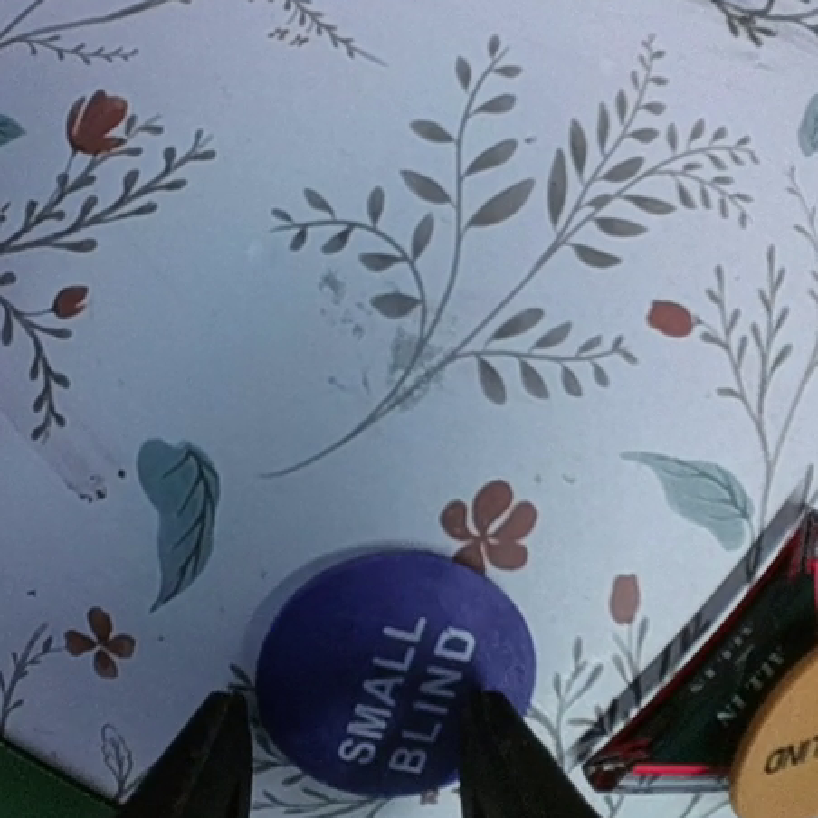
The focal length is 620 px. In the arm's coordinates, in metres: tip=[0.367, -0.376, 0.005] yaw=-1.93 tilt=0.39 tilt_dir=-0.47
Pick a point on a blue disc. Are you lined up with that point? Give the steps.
Blue disc: at (377, 650)
Spot straight below the gripper: (355, 718)
Gap right in the image ≈ 0.003 m
Gap up in the image ≈ 0.014 m
Image right, in the arm's axes = (cos(yaw), sin(yaw)) = (cos(-1.93), sin(-1.93)) = (-0.352, -0.936)
Image up, in the arm's axes = (-sin(yaw), cos(yaw)) = (0.936, -0.352)
Move = gap right * image right + gap up * image up = 0.003 * (-0.352, -0.936) + 0.014 * (0.936, -0.352) = (0.012, -0.008) m
New position = tip + move = (0.367, -0.376) + (0.012, -0.008) = (0.379, -0.384) m
Length of the move = sqrt(0.012^2 + (-0.008)^2) = 0.014 m
Lined up (within 0.02 m)? 0.014 < 0.02, so yes
